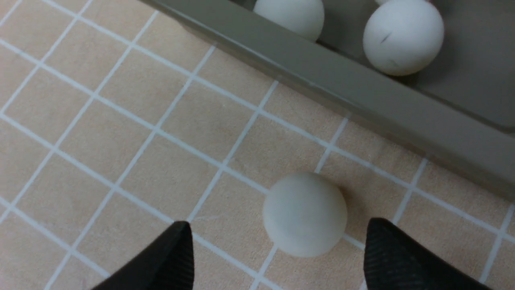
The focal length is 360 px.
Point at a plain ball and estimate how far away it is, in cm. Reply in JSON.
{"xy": [304, 208], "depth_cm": 16.0}
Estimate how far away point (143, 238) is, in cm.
19.8
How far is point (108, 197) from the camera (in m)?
0.207
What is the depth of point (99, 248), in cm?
19.9
